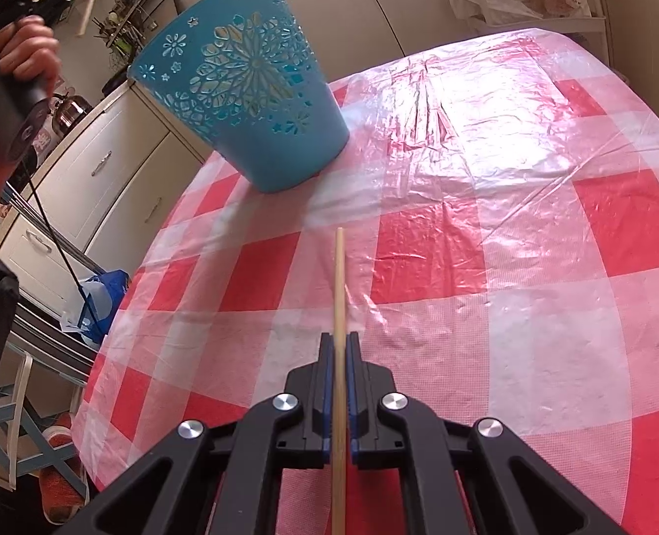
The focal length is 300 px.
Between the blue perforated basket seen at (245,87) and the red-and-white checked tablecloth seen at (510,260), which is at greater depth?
blue perforated basket

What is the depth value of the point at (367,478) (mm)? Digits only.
93

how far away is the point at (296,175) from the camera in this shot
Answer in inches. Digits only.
9

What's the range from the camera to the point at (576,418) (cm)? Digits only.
7

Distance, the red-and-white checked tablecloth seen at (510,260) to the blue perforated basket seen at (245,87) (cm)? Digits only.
18

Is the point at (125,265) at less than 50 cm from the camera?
No

